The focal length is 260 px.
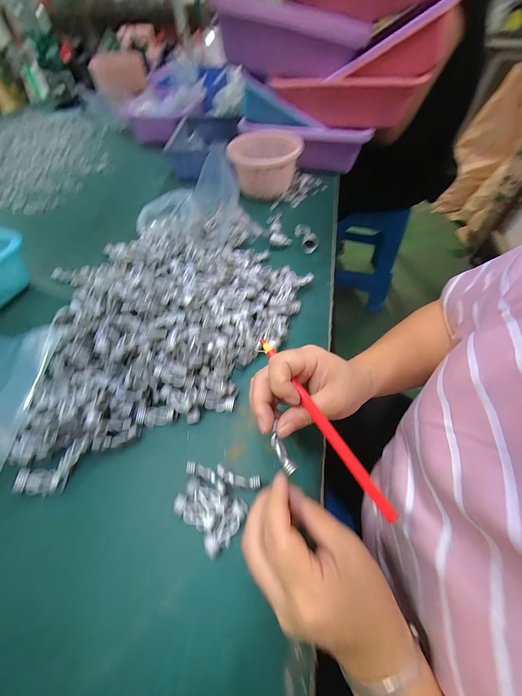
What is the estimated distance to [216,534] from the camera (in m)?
0.234

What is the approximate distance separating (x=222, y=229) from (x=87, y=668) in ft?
1.723

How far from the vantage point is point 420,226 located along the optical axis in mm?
1524

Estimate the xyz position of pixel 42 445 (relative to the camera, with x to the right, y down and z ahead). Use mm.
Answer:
(-229, 102, 277)

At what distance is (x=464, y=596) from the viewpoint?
0.533ft

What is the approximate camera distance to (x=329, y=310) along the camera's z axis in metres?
0.396

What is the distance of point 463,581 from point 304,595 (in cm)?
10.5

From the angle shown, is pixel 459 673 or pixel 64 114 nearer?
pixel 459 673

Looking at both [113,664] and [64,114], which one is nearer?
[113,664]

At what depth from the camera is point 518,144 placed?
1.242 m

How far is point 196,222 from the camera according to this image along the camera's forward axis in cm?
50.9

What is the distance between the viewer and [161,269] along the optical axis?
0.400m

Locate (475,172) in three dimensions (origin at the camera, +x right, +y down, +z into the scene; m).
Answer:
(1.186, -0.969, 1.459)

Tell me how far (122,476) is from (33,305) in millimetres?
332

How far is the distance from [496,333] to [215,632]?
1.025ft

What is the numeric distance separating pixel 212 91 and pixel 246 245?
0.644 meters

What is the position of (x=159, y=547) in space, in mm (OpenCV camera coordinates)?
(-91, 179, 237)

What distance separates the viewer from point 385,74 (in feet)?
1.510

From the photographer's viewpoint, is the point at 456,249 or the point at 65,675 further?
the point at 456,249

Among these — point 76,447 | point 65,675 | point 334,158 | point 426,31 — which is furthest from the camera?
point 334,158

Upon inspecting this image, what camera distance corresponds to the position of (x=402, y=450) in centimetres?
26.2

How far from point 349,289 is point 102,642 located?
134.1cm

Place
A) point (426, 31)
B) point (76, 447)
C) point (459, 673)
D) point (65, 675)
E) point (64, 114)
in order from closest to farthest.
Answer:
point (459, 673) → point (65, 675) → point (76, 447) → point (426, 31) → point (64, 114)
